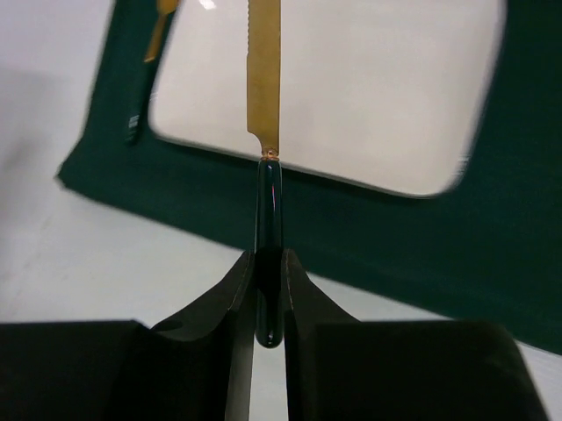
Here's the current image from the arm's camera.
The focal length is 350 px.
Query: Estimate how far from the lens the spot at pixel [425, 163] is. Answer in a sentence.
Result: That's 0.235 meters.
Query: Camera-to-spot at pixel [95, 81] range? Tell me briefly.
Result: Around 0.356 meters.
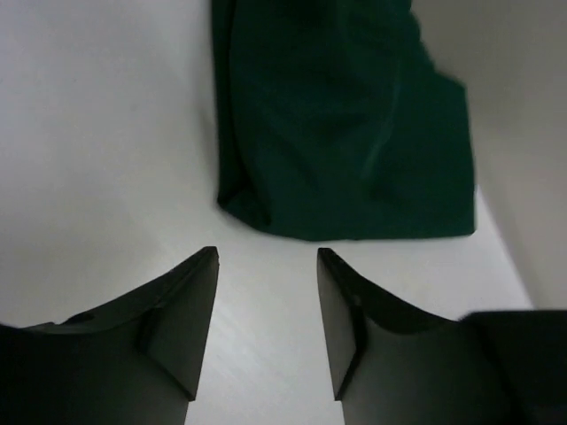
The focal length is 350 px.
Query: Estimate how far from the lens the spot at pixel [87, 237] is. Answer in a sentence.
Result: That's 0.204 meters.
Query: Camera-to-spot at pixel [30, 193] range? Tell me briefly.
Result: Around 0.190 meters.
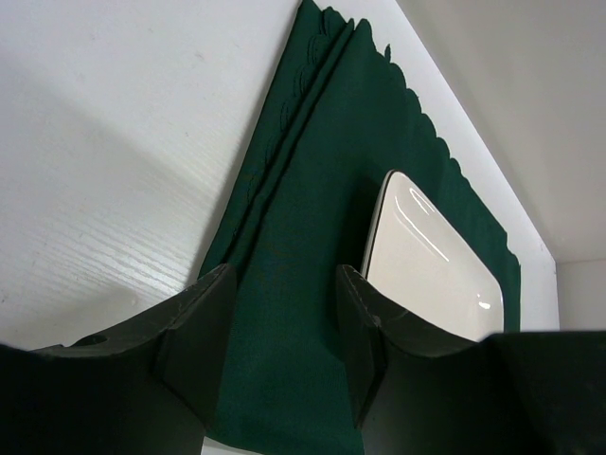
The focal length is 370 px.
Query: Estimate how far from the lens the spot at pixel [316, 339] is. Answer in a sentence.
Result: That's 0.248 meters.
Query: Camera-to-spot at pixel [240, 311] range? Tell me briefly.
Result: Around 0.201 meters.
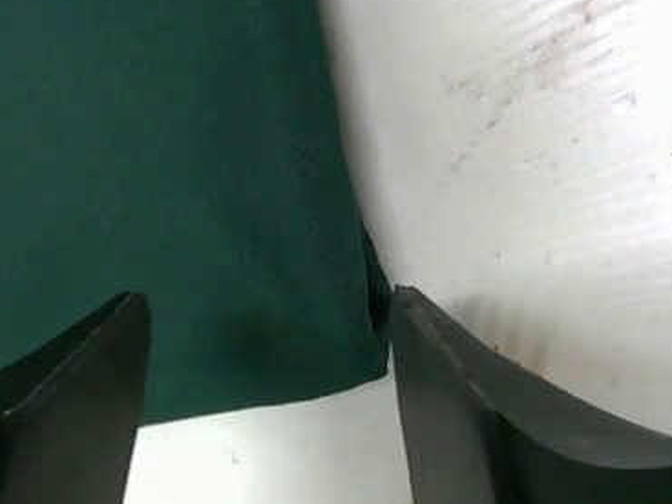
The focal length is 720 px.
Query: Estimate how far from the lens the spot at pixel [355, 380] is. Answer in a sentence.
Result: That's 0.192 meters.
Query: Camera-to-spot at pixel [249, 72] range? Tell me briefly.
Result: Around 0.190 meters.
